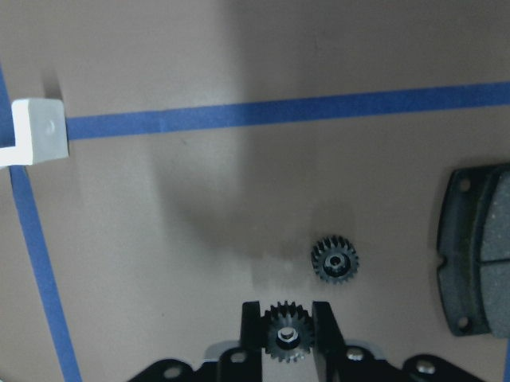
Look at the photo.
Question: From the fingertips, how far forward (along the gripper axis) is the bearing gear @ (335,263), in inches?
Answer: 0.8 inches.

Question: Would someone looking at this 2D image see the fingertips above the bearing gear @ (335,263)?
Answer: No.

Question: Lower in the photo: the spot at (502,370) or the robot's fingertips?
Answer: The spot at (502,370).

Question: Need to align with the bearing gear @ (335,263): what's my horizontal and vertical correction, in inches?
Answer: Right by 1.0 inches / up by 0.8 inches.

